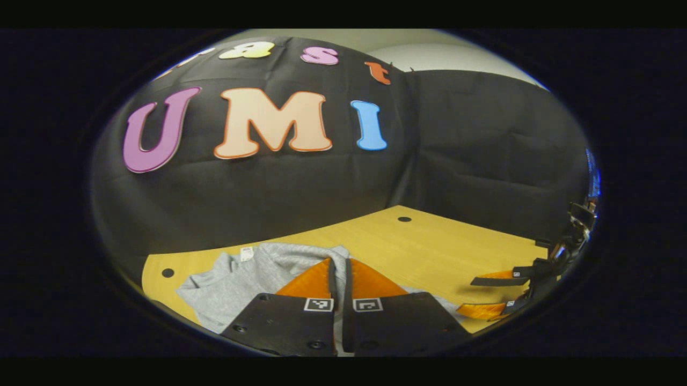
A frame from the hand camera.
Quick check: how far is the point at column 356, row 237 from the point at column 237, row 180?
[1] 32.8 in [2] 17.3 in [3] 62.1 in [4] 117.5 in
[2]
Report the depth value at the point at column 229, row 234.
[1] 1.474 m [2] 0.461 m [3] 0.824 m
[2]
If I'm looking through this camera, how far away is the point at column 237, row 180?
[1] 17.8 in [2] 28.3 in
[1]
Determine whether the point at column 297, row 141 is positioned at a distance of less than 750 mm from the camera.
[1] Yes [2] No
[1]
